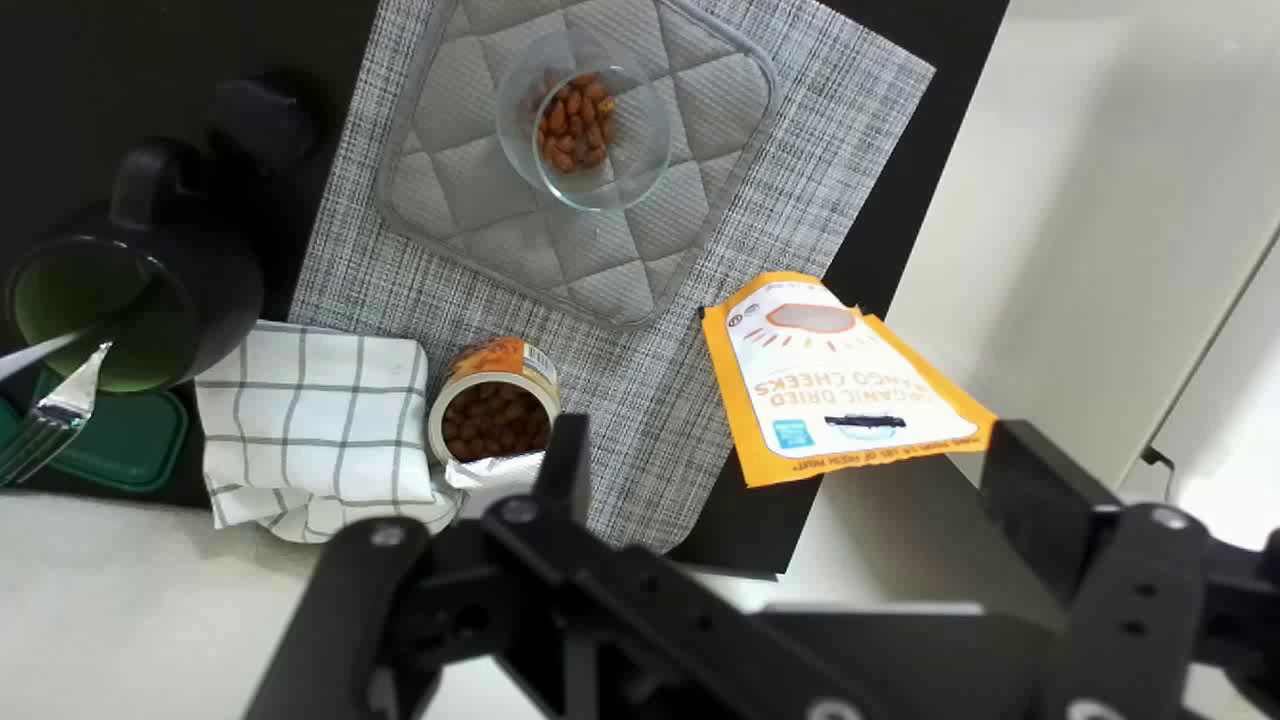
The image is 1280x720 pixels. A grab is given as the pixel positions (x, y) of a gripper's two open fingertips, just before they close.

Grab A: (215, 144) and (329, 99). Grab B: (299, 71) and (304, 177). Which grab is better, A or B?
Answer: B

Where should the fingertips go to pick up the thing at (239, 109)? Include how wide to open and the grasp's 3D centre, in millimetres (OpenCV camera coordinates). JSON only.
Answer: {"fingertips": [[236, 57], [304, 180]], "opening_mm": 73, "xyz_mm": [-219, -142, 432]}

